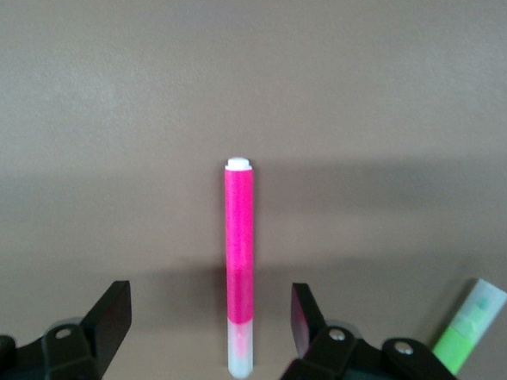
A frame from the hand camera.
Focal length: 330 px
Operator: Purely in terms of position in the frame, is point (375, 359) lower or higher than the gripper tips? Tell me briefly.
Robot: In the frame, point (375, 359) appears lower than the gripper tips.
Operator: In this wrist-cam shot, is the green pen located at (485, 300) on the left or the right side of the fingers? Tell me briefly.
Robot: right
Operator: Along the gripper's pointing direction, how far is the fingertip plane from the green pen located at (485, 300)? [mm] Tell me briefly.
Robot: Around 27 mm to go.
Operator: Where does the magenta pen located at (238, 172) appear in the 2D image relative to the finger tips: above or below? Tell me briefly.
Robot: In the 2D image, the magenta pen located at (238, 172) is above the finger tips.
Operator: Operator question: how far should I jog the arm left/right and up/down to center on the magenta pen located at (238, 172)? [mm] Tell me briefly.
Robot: You'd go 12 mm to the right and 58 mm up.
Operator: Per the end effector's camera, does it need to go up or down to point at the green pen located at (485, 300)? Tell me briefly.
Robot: Down, in the image.
